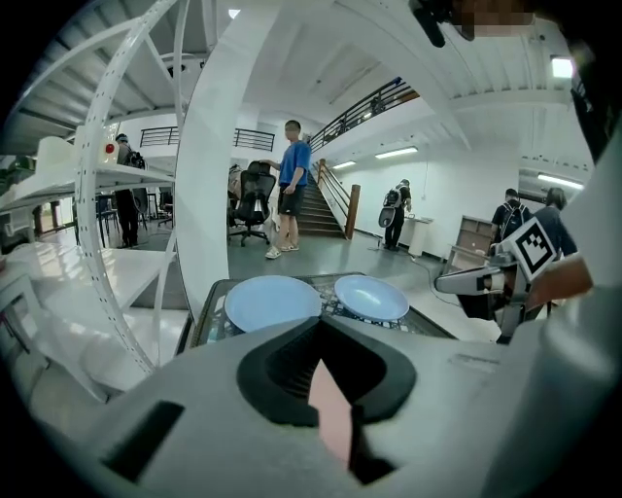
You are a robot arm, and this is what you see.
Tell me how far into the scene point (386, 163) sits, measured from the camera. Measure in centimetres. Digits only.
355
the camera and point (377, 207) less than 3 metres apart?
No.
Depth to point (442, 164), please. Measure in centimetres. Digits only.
226
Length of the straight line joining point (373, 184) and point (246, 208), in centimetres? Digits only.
367
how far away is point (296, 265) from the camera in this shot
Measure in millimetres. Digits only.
1619
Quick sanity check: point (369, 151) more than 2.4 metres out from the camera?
Yes.
